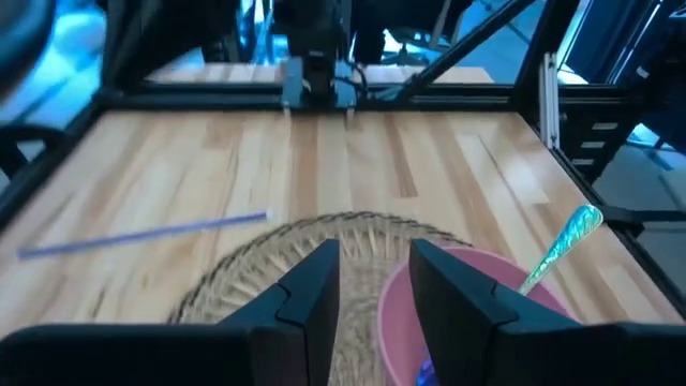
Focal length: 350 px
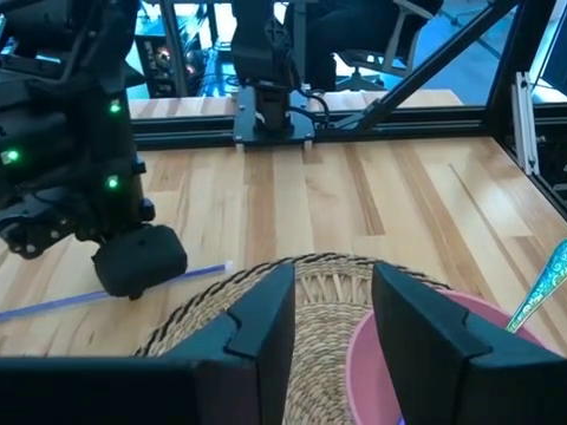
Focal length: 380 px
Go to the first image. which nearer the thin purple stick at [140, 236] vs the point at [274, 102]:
the thin purple stick at [140, 236]
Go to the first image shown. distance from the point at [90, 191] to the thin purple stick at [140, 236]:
0.124 m
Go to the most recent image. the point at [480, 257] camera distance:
0.427 m
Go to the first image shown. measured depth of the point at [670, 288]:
0.371 m
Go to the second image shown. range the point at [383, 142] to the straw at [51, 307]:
0.509 m
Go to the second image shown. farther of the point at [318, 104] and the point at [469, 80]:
the point at [469, 80]
